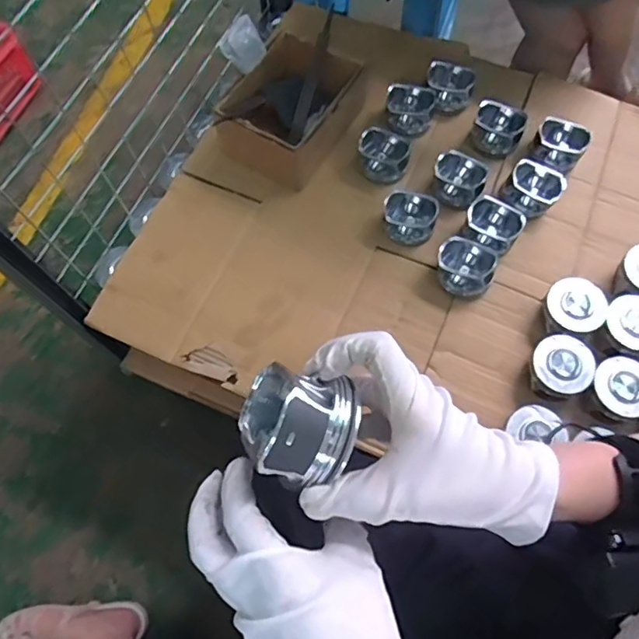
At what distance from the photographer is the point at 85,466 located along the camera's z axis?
103.4cm

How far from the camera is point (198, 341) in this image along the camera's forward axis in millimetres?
765

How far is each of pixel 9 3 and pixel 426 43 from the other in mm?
1156

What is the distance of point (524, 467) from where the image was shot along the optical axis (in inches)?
12.20

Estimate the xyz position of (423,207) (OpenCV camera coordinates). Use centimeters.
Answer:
(14.8, -15.9, 79.9)

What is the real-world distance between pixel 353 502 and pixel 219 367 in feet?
1.56

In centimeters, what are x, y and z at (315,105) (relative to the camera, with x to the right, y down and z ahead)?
(-0.7, -32.7, 85.7)

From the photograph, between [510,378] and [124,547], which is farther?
[124,547]

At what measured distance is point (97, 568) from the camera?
993 millimetres

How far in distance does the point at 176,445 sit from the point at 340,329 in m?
0.48

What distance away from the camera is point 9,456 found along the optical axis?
3.529ft

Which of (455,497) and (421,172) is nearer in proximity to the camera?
(455,497)

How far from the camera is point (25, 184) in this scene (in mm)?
1289

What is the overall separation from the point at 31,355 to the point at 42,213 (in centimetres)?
32.5

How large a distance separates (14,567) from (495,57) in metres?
1.63

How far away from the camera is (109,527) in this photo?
1.01 meters

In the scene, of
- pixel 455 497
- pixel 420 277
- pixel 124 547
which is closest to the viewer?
pixel 455 497

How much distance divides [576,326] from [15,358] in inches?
40.56

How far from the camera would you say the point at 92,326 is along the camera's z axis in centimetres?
78.2

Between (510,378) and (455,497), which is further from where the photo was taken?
(510,378)

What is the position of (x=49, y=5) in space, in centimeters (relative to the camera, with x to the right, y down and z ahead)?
(-67.5, -78.3, 140.1)

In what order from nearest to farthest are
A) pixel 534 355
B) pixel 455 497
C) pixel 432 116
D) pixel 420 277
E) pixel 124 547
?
pixel 455 497 < pixel 534 355 < pixel 420 277 < pixel 432 116 < pixel 124 547

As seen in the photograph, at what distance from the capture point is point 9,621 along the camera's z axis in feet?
3.07
